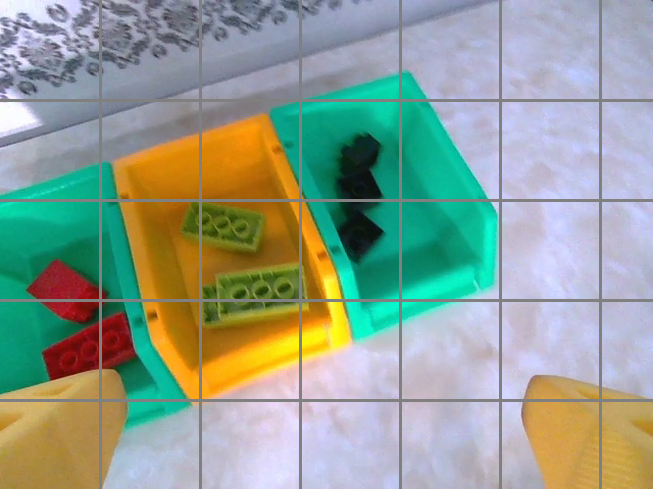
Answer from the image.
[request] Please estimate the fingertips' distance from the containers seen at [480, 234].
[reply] 23.5 centimeters
